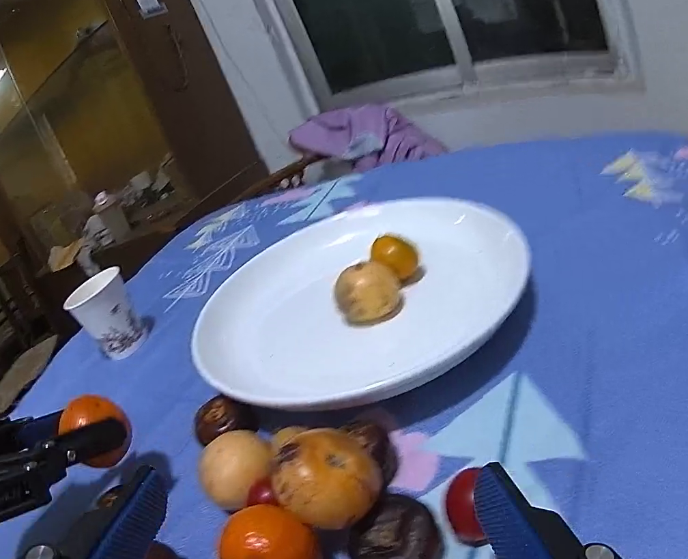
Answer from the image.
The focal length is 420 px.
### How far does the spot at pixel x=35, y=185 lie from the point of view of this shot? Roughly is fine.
1504 mm

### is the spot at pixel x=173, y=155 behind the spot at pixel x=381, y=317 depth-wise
yes

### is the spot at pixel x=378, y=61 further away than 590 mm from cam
yes

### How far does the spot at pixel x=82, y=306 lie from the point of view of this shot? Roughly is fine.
365 mm

